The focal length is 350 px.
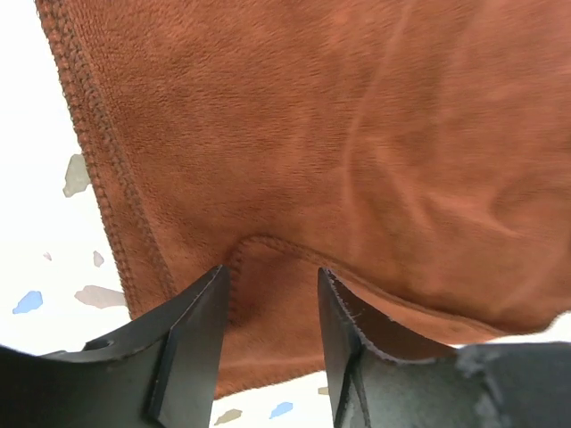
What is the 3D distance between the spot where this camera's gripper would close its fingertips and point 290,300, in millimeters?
35

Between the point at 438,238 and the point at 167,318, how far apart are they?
0.15 m

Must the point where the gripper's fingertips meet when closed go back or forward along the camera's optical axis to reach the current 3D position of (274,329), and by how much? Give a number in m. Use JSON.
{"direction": "forward", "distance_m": 0.028}

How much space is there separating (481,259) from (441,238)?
0.03 metres

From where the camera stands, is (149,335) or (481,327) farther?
(481,327)

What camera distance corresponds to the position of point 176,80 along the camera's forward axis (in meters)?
0.14

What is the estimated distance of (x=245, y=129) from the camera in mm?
147

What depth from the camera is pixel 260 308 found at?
0.17 m

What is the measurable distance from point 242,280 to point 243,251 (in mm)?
15

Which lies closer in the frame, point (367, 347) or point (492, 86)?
point (367, 347)

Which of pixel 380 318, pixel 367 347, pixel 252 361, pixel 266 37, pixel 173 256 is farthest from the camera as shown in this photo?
pixel 252 361

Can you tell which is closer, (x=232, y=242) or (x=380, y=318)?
(x=380, y=318)

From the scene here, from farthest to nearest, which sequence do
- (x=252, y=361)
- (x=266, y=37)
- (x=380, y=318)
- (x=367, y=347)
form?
(x=252, y=361) → (x=266, y=37) → (x=380, y=318) → (x=367, y=347)

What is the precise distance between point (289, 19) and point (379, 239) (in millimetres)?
110

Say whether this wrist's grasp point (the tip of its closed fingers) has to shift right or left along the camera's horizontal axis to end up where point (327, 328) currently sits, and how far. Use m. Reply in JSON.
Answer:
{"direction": "right", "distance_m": 0.019}

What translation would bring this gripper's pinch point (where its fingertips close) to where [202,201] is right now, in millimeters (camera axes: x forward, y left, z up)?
(6, 31, 31)

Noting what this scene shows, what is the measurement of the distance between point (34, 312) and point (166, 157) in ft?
0.32

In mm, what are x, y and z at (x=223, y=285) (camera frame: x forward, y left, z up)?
(131, 26, -26)

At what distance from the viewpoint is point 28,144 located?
0.14 metres

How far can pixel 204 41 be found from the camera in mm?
134

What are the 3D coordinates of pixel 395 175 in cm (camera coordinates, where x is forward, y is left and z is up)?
(17.0, -5.1, 2.0)

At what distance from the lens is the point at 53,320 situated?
16.2cm

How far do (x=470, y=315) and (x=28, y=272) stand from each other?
23.2 centimetres

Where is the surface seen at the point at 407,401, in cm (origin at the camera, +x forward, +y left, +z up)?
(4.8, -1.6, -2.6)

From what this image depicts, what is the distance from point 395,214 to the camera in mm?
177

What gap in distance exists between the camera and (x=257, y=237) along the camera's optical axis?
16.4 centimetres

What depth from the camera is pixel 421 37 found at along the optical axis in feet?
0.49
